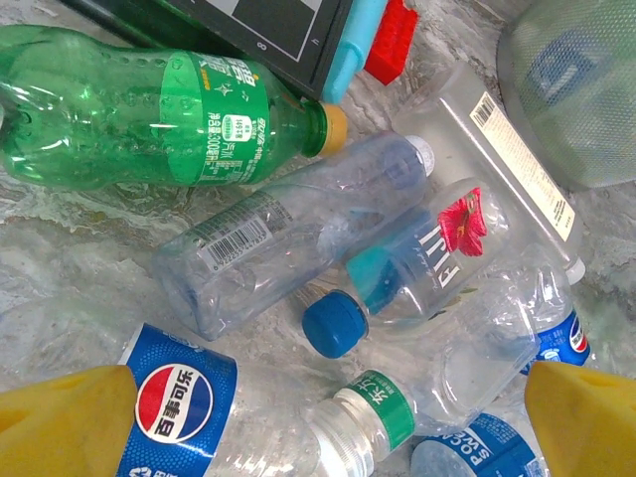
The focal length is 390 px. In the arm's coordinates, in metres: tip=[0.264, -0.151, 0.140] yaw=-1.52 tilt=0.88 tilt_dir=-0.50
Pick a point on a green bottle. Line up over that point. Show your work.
Green bottle: at (95, 114)
Spot straight below the gripper: (227, 370)
Error right in the image ≈ -0.060 m
Error up in the image ≈ 0.089 m
Image right, in the arm's axes = (cos(yaw), sin(yaw)) = (cos(-1.52), sin(-1.52)) = (0.051, -0.999)
Image up, in the arm's axes = (-sin(yaw), cos(yaw)) = (0.999, 0.051)
Move = error right · image right + error up · image up = -0.060 · (0.051, -0.999) + 0.089 · (0.999, 0.051) = (0.086, 0.064) m
New position = tip + move = (0.264, -0.151) + (0.086, 0.064) = (0.350, -0.087) m
Length of the move = √(0.086² + 0.064²) = 0.107 m
Already lined up (within 0.02 m)? 0.107 ≥ 0.02, so no
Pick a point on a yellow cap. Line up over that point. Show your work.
Yellow cap: at (336, 119)
Spot straight below the gripper: (227, 370)
Error right in the image ≈ 0.054 m
Error up in the image ≈ 0.132 m
Image right, in the arm's axes = (cos(yaw), sin(yaw)) = (cos(-1.52), sin(-1.52)) = (0.051, -0.999)
Image up, in the arm's axes = (-sin(yaw), cos(yaw)) = (0.999, 0.051)
Move = error right · image right + error up · image up = 0.054 · (0.051, -0.999) + 0.132 · (0.999, 0.051) = (0.135, -0.047) m
New position = tip + move = (0.264, -0.151) + (0.135, -0.047) = (0.399, -0.198) m
Length of the move = √(0.135² + (-0.047)²) = 0.143 m
Already lined up (within 0.02 m)? 0.143 ≥ 0.02, so no
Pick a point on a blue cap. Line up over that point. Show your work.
Blue cap: at (334, 322)
Spot straight below the gripper: (227, 370)
Error right in the image ≈ 0.056 m
Error up in the image ≈ 0.021 m
Image right, in the arm's axes = (cos(yaw), sin(yaw)) = (cos(-1.52), sin(-1.52)) = (0.051, -0.999)
Image up, in the arm's axes = (-sin(yaw), cos(yaw)) = (0.999, 0.051)
Move = error right · image right + error up · image up = 0.056 · (0.051, -0.999) + 0.021 · (0.999, 0.051) = (0.024, -0.055) m
New position = tip + move = (0.264, -0.151) + (0.024, -0.055) = (0.288, -0.206) m
Length of the move = √(0.024² + (-0.055)²) = 0.060 m
Already lined up (within 0.02 m)? 0.060 ≥ 0.02, so no
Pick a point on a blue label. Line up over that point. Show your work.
Blue label: at (186, 383)
Spot straight below the gripper: (227, 370)
Error right in the image ≈ -0.016 m
Error up in the image ≈ -0.004 m
Image right, in the arm's axes = (cos(yaw), sin(yaw)) = (cos(-1.52), sin(-1.52)) = (0.051, -0.999)
Image up, in the arm's axes = (-sin(yaw), cos(yaw)) = (0.999, 0.051)
Move = error right · image right + error up · image up = -0.016 · (0.051, -0.999) + (-0.004) · (0.999, 0.051) = (-0.005, 0.016) m
New position = tip + move = (0.264, -0.151) + (-0.005, 0.016) = (0.259, -0.135) m
Length of the move = √((-0.005)² + 0.016²) = 0.017 m
Already lined up (within 0.02 m)? 0.017 < 0.02, so yes
